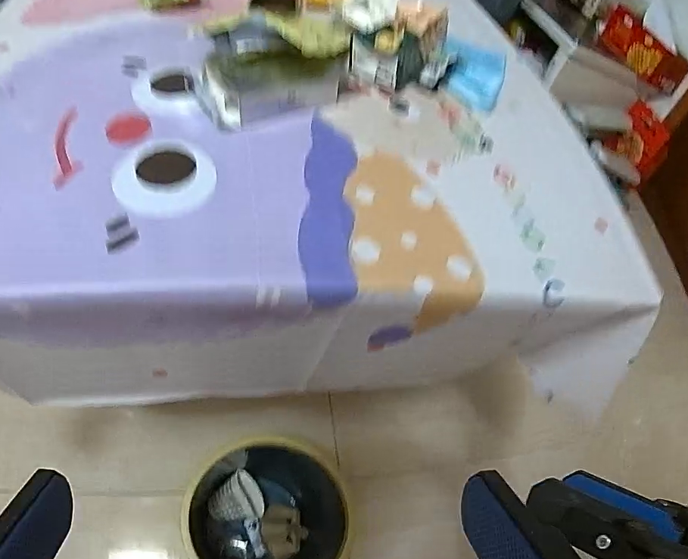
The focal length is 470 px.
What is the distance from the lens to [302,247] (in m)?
0.274

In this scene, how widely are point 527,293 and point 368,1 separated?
1.019 feet

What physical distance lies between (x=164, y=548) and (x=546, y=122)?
87.0 cm

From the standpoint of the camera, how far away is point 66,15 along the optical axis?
37.9cm

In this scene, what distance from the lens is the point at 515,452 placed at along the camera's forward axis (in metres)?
0.966

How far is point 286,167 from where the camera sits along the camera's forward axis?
1.008 ft

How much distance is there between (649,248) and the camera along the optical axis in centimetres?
159.8

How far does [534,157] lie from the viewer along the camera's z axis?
1.322 ft

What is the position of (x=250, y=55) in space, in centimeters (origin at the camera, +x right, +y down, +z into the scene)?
(-6.5, -17.7, 32.9)

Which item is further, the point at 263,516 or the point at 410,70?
the point at 263,516

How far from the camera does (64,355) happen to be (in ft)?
0.883

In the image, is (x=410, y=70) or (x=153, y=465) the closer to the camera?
(x=410, y=70)

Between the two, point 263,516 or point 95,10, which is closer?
point 95,10

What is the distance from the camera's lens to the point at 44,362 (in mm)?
272

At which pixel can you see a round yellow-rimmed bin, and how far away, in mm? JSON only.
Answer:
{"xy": [189, 512], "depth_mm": 526}

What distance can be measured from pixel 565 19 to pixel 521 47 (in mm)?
278

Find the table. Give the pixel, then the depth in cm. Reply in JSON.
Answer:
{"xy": [35, 225], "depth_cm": 23.7}

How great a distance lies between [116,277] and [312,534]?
63.3 cm

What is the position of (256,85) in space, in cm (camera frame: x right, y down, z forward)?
(-5.9, -14.4, 31.7)
